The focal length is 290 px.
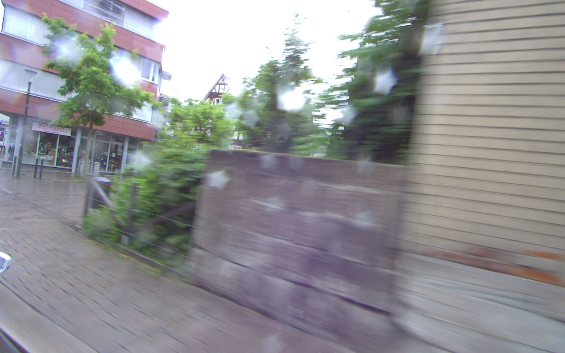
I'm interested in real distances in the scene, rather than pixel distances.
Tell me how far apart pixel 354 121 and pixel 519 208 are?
1.95 m

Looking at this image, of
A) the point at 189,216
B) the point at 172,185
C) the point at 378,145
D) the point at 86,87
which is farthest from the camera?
the point at 86,87

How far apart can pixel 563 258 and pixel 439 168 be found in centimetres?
93

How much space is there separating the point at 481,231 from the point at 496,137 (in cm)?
67

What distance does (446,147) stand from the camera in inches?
89.6

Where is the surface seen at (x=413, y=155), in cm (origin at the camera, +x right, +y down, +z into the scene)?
(192, -42, 429)

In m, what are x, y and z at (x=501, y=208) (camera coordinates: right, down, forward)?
(1.57, 0.17, 2.10)

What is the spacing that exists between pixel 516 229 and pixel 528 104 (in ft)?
2.81

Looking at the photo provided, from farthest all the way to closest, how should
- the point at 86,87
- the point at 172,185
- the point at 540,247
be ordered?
the point at 86,87 → the point at 172,185 → the point at 540,247

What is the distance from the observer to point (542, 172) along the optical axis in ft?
6.58

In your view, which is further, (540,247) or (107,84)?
(107,84)

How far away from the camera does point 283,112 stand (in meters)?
5.81

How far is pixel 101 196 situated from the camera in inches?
209

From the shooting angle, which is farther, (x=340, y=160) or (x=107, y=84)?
(x=107, y=84)

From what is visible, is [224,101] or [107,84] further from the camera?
[107,84]

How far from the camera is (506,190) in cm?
209

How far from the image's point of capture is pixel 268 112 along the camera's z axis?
644cm

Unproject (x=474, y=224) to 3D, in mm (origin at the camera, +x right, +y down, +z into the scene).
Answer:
(1420, 288, 2161)

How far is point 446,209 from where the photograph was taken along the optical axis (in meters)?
2.26

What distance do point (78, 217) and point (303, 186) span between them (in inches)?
255

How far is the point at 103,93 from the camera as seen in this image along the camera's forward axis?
45.7 feet

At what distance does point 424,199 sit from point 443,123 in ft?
1.97

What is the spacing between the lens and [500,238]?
209cm
